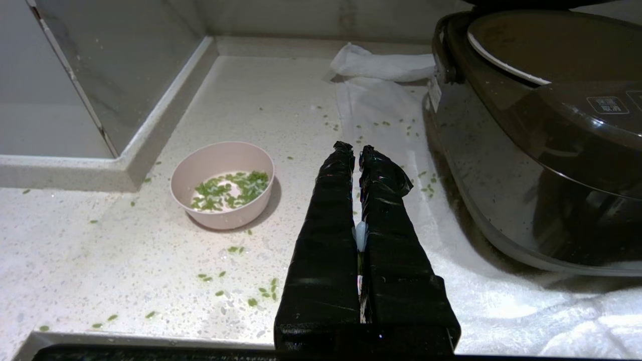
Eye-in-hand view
Find the distance between pixel (x=273, y=212) and the camera. Round it.
40 cm
Estimate how far pixel (x=532, y=171) lies from pixel (x=73, y=282) in the physical scene. Round it.
44 cm
Which one is closer up, pixel (x=440, y=180) or pixel (x=225, y=330)?
pixel (x=225, y=330)
In this picture, how far from the camera is pixel (x=73, y=282)? Round it.
33 cm
how far apart pixel (x=273, y=212) and pixel (x=429, y=184)
Round it.
21 cm
